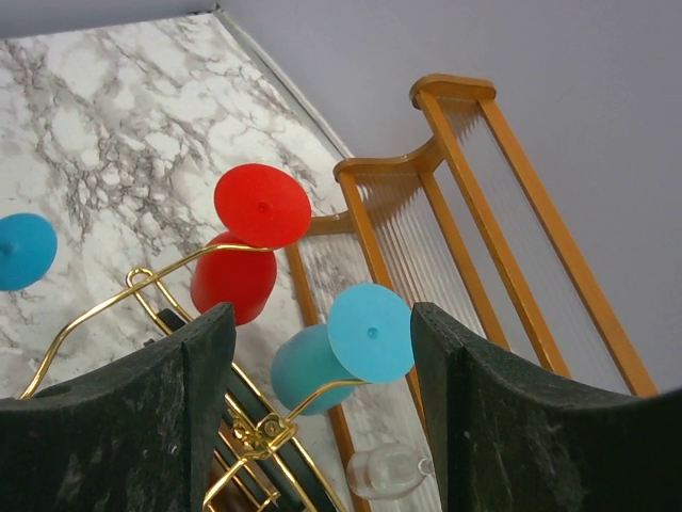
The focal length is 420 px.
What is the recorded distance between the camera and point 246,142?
70.4cm

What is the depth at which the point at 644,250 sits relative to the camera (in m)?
0.493

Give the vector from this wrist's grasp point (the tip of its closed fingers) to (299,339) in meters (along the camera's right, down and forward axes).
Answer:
(-0.034, 0.059, 0.250)

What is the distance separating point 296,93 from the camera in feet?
2.642

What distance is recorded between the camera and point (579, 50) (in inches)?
17.91

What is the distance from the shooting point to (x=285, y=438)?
0.234 m

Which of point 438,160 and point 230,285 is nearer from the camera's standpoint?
point 230,285

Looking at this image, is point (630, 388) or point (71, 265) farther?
point (71, 265)

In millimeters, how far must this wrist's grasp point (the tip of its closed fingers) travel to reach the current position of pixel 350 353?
155

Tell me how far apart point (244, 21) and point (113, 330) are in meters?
0.666

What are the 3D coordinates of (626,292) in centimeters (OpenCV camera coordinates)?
(36.1, 4.4, 53.0)

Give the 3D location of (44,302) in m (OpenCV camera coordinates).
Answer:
(-0.348, 0.052, 0.483)

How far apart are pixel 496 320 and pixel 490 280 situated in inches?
3.47

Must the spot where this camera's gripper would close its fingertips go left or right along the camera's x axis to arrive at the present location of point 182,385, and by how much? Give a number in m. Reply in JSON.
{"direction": "left", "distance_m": 0.030}

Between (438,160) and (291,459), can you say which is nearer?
(291,459)

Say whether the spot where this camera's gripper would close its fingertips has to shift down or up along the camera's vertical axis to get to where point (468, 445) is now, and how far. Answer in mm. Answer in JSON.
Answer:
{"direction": "down", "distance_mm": 21}

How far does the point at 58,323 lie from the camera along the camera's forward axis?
18.84 inches

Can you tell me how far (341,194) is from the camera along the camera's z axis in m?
0.724

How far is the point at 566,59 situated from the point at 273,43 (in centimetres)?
55.1

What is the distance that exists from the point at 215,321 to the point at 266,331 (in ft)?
1.483

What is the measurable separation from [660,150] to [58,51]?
2.766 ft

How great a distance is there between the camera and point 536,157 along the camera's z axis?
1.770 ft

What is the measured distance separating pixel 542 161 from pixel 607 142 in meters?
0.078

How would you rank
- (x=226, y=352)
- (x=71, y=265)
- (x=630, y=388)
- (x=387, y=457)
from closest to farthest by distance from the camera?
(x=226, y=352)
(x=630, y=388)
(x=387, y=457)
(x=71, y=265)

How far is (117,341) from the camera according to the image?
49.2 centimetres

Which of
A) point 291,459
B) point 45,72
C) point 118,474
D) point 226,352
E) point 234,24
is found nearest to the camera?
point 118,474

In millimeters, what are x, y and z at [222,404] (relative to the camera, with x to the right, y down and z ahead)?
(-37, 45, 130)
